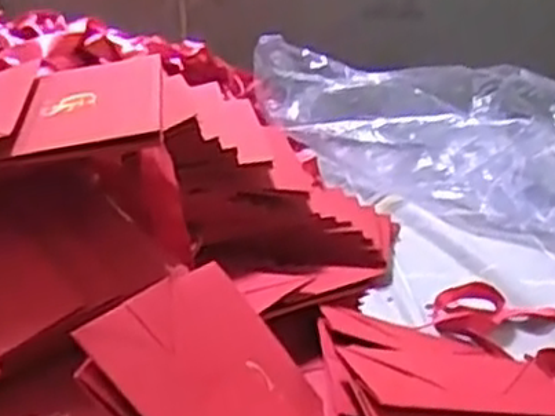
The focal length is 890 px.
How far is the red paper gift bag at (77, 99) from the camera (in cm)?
50.0
